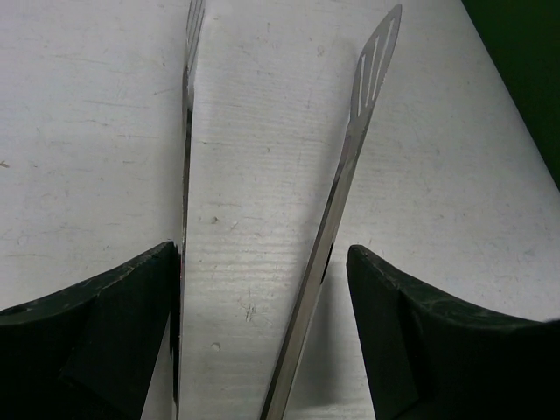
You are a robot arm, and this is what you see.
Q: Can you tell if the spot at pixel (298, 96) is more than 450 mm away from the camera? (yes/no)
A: No
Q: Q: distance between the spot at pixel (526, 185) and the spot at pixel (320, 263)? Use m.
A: 0.140 m
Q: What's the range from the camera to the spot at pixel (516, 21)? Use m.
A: 0.204 m
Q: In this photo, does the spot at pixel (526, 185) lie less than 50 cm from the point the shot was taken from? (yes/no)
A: Yes
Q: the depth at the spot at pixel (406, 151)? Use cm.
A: 19.1 cm
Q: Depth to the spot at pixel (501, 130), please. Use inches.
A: 8.3 in
